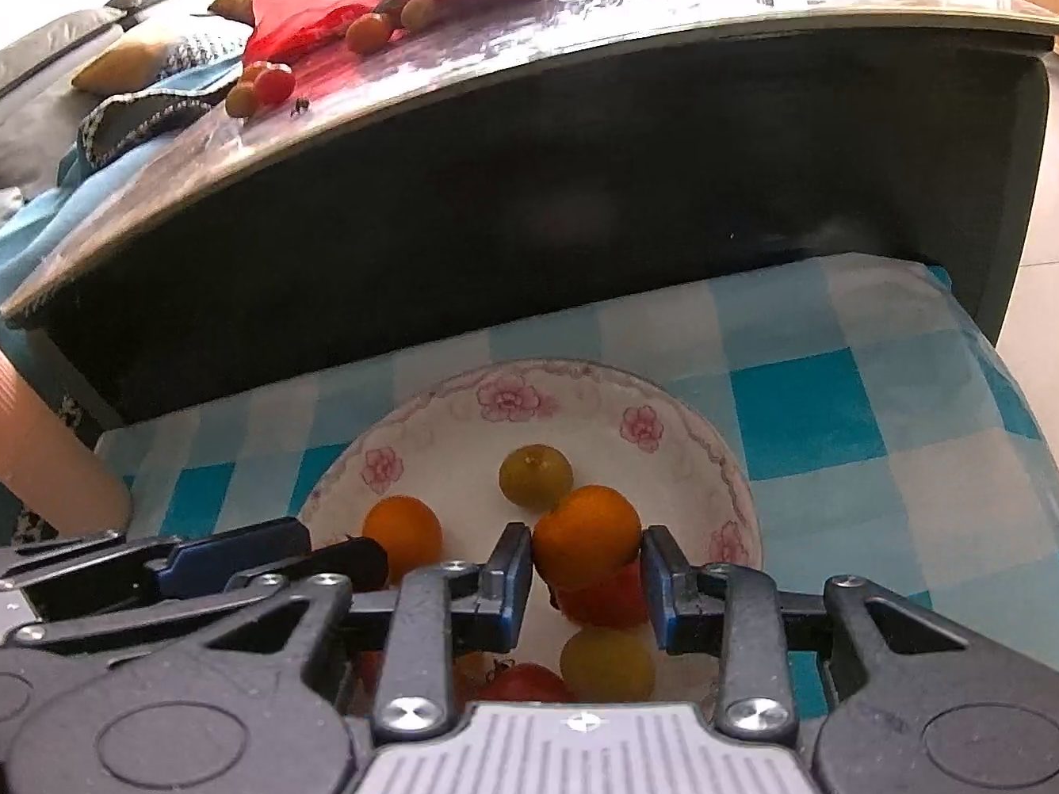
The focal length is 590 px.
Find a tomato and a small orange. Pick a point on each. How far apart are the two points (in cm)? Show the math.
Tomato: at (273, 85), depth ~ 29.8 cm
Small orange: at (590, 532), depth ~ 13.6 cm
Difference across the image ~ 30.4 cm
Depth difference = 29.8 - 13.6 = 16.2 cm
Total distance = sqrt(difference across the image**2 + depth difference**2) = sqrt(30.4**2 + 16.2**2) = 34.4 cm
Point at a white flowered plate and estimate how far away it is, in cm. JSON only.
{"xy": [625, 437], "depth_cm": 22.5}
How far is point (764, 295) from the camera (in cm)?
26.7
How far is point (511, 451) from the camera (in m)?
0.244
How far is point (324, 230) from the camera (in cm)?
24.9
